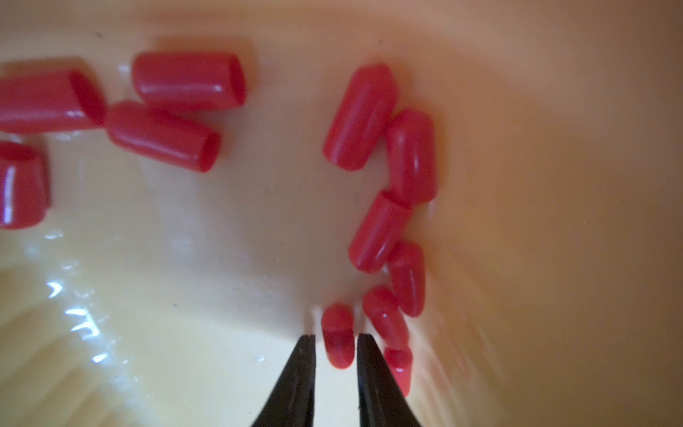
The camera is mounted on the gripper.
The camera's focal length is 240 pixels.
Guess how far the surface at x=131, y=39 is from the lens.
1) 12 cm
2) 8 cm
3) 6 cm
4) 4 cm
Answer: 3
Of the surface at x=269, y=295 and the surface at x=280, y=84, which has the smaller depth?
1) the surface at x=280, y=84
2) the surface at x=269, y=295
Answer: 1
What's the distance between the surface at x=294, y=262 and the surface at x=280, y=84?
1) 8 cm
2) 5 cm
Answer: 2
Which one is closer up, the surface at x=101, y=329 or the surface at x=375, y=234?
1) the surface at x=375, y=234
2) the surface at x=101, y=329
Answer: 1
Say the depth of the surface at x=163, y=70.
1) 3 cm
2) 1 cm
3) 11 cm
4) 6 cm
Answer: 4
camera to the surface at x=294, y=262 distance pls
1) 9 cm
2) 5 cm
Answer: 1
